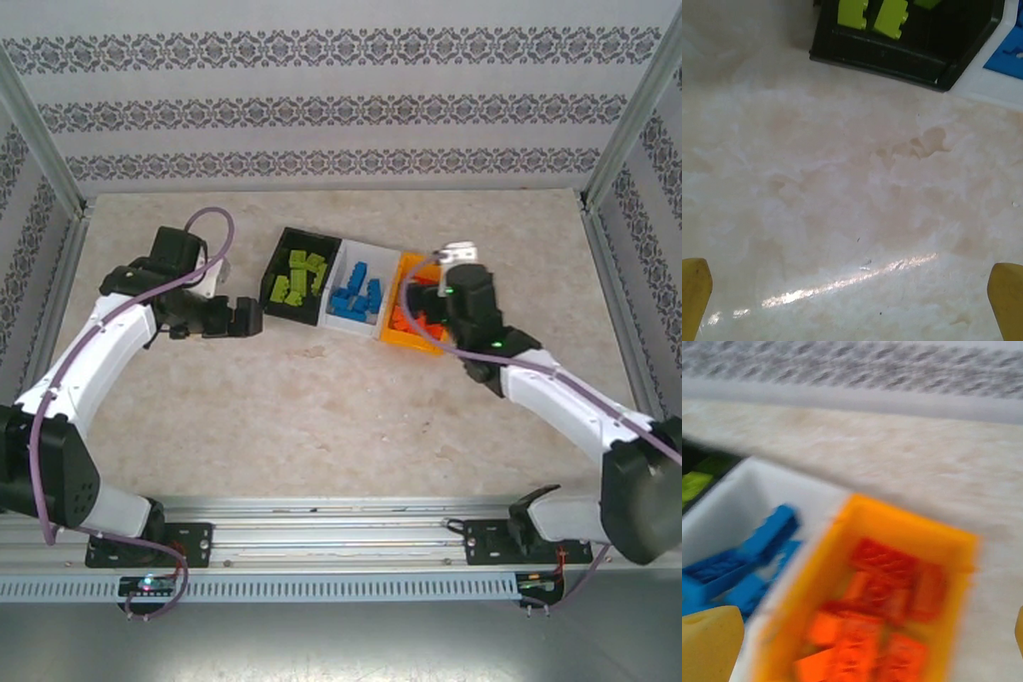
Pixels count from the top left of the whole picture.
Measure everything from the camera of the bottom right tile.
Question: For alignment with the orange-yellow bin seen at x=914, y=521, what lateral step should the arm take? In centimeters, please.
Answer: 3.0 right

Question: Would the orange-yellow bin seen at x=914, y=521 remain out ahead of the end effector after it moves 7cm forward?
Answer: Yes

